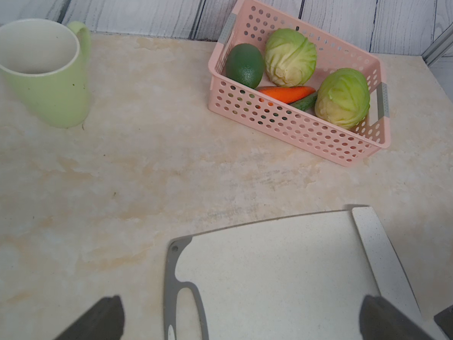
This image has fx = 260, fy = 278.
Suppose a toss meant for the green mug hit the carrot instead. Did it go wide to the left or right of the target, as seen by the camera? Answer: Right
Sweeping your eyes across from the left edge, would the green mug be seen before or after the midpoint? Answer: Before
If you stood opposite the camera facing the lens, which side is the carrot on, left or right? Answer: Left
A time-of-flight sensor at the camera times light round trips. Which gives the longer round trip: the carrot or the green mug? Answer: The carrot
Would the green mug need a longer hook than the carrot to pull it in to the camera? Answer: No
